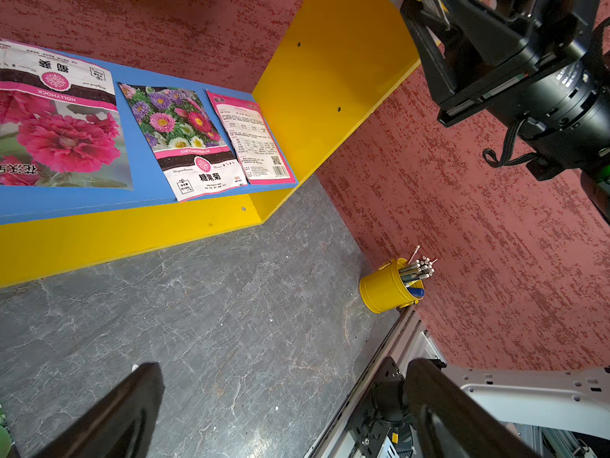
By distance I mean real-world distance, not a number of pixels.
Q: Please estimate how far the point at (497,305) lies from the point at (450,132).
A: Somewhere around 40.5cm.
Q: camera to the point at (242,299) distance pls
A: I'd say 44.6cm.
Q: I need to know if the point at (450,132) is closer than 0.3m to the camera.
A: No
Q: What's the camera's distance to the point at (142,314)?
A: Estimated at 33.5cm.
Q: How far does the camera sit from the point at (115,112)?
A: Roughly 28.5cm from the viewpoint.
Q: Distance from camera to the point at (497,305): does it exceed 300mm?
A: Yes
